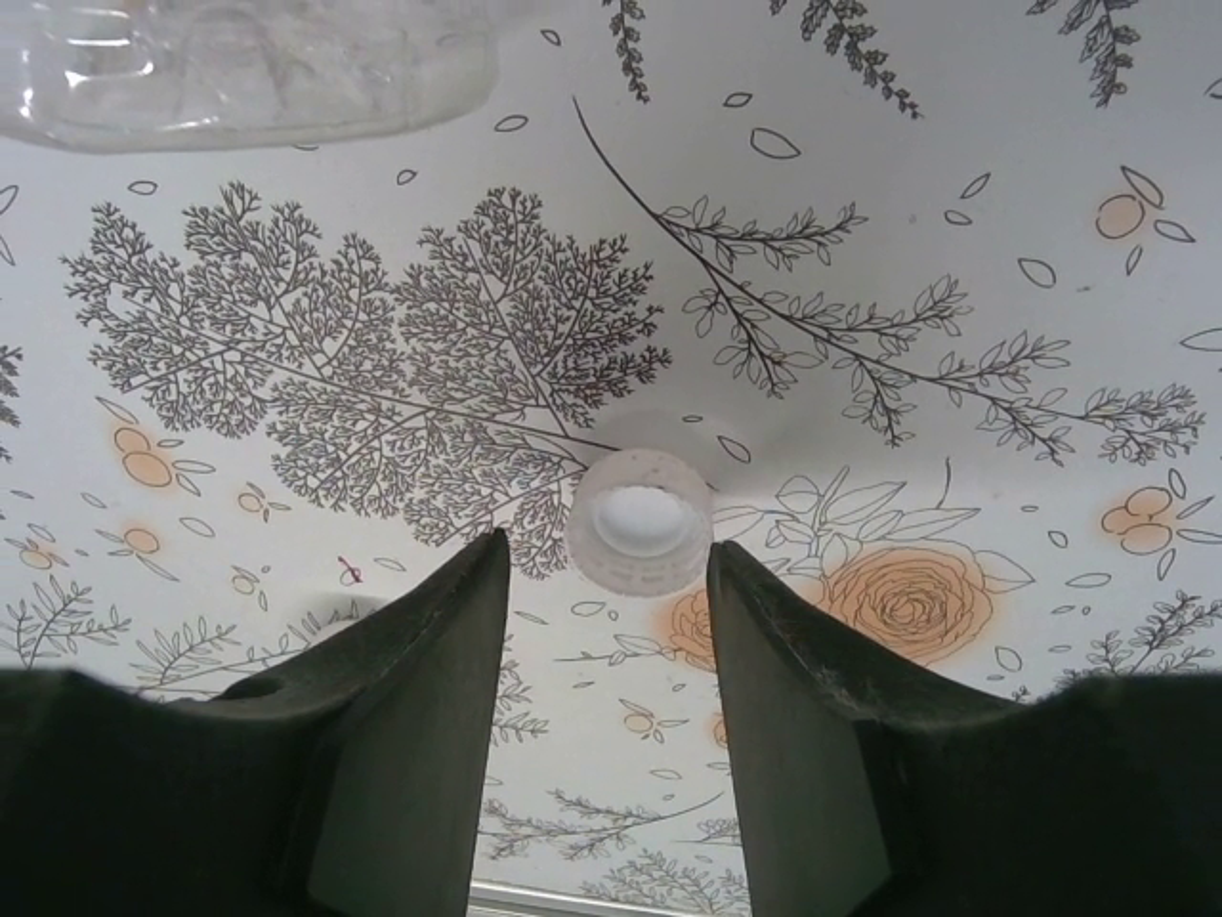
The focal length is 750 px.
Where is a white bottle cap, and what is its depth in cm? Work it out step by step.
Position in the image: (640, 522)
Edge pixels: (638, 449), (638, 595)
Size in the image = 595 − 449 = 146 px
Actual size ≈ 3.3 cm
Distance from the camera = focal length × actual size / size in the image = 750 × 3.3 / 146 = 17.0 cm
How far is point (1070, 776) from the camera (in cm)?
3.7
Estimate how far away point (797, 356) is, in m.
0.143
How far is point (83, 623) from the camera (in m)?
0.207
